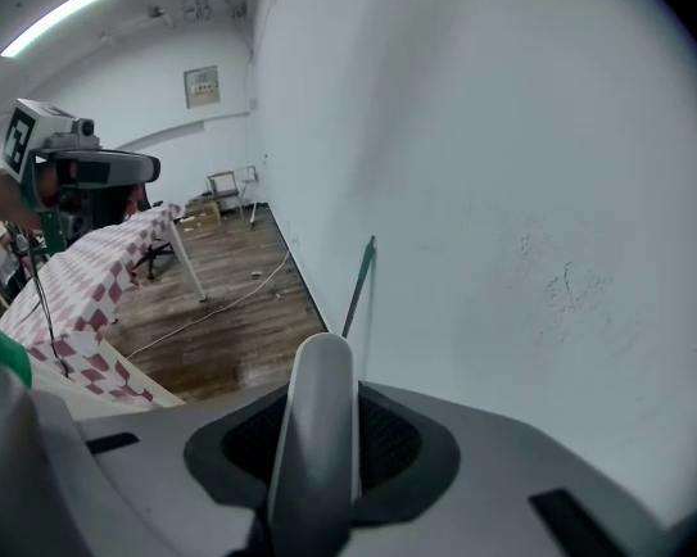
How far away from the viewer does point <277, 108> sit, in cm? 97.6
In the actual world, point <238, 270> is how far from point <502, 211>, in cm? 172.3
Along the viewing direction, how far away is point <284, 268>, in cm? 155.7
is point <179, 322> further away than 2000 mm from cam no
